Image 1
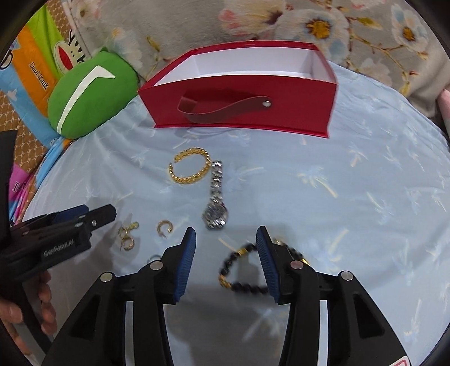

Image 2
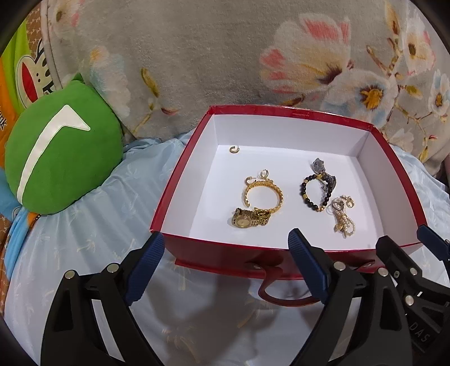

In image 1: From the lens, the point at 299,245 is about 0.145 m away.
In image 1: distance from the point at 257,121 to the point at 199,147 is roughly 0.097 m
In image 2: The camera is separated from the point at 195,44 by 0.229 m.
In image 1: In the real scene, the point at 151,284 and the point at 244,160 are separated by 0.186 m, point to point.
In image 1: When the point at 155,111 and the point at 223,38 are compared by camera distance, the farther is the point at 223,38.
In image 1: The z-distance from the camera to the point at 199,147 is 0.255 m.
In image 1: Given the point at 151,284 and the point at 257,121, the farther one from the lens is the point at 257,121.
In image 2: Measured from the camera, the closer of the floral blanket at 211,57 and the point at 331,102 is the floral blanket at 211,57.
